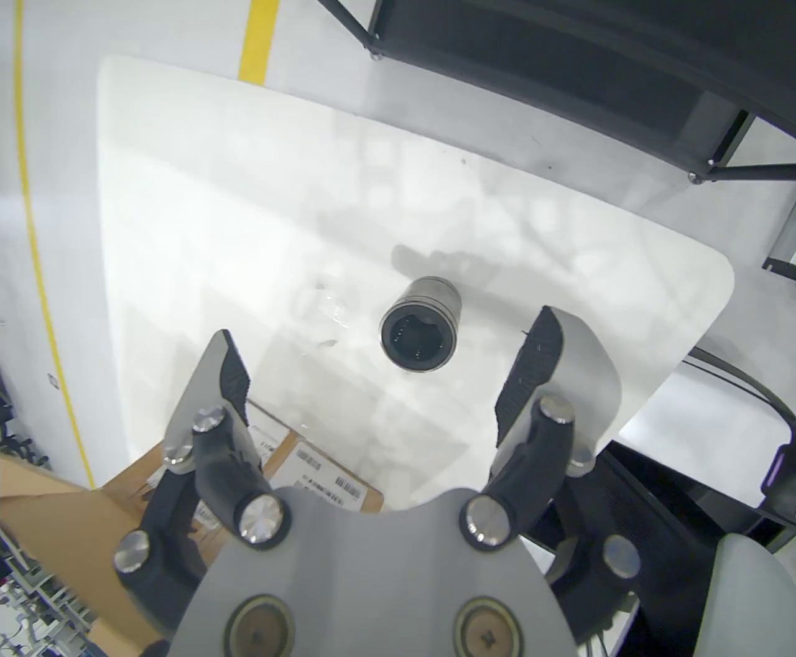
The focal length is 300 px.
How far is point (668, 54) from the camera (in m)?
0.26
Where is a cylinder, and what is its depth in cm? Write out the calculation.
Pixel: (421, 325)
Opposite edges: (382, 318), (457, 328)
Apparent span = sqrt((457 - 382)^2 + (328 - 318)^2) = 76 px
True span ≈ 5.0 cm
Distance = focal length * true span / apparent span = 300 * 5.0 / 76 = 19.7 cm
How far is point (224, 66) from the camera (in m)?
0.26
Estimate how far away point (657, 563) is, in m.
0.44
